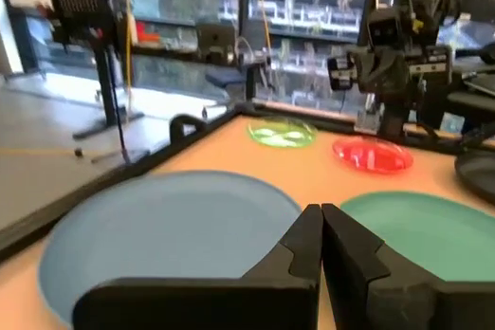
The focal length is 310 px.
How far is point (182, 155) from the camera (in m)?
0.523
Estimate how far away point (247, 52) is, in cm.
214.4
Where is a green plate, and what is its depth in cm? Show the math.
Pixel: (282, 132)
Endpoints: (248, 133), (316, 133)
Size in the image = 316 - 248 = 68 px
Physical size ≈ 14.3 cm
Depth = focal length * physical size / size in the image = 310 * 14.3 / 68 = 65.2 cm
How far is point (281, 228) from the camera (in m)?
0.356
